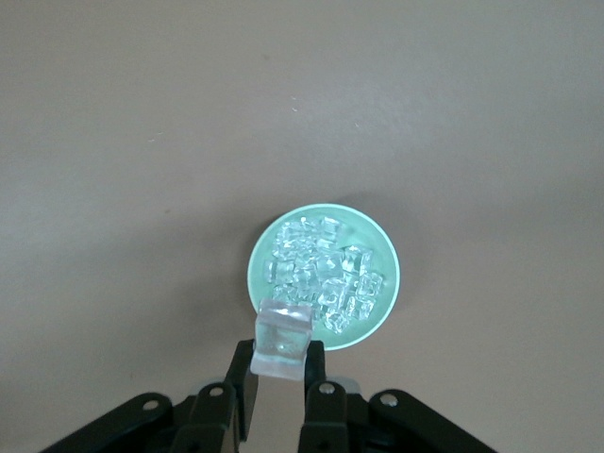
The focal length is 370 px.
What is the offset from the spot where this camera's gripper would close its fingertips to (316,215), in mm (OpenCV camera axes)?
(22, -71, 177)

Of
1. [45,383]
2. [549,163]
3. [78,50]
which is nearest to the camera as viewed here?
[78,50]

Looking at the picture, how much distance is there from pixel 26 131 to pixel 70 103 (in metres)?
0.052

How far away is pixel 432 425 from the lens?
0.319 feet

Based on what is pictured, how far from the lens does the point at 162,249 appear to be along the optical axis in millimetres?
370

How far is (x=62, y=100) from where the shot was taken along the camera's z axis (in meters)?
0.345

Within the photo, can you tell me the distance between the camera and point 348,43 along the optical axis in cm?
34.1

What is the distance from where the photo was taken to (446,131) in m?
0.355

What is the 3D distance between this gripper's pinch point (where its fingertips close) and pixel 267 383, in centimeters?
25.5

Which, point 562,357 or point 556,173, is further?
point 562,357

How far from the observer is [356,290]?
35.1cm

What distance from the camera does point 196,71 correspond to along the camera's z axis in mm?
343

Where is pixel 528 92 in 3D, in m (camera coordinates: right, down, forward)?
(0.217, -0.131, 0.349)

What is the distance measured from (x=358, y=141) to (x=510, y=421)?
0.353 m

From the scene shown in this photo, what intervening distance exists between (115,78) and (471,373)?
472 mm

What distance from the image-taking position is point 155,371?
390mm

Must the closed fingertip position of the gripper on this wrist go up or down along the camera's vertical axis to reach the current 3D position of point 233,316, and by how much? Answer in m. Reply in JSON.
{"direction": "down", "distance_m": 0.033}

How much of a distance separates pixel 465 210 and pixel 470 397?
0.683 ft

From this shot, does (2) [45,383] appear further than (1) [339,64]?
Yes

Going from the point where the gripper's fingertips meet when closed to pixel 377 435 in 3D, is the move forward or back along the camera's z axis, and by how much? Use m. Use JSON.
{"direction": "back", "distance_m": 0.060}

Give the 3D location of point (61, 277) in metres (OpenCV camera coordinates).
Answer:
(-0.250, 0.052, 0.373)

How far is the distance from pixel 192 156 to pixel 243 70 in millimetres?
95

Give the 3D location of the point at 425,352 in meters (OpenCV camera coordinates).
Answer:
(0.130, 0.134, 0.390)

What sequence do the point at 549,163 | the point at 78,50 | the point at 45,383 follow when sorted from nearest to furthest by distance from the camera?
1. the point at 78,50
2. the point at 549,163
3. the point at 45,383

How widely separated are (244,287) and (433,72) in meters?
0.281

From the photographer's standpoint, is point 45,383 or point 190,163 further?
point 45,383

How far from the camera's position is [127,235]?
0.367 m
